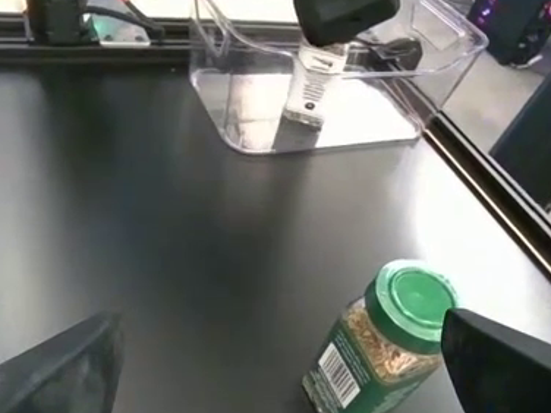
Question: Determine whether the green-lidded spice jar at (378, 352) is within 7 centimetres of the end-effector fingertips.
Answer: nope

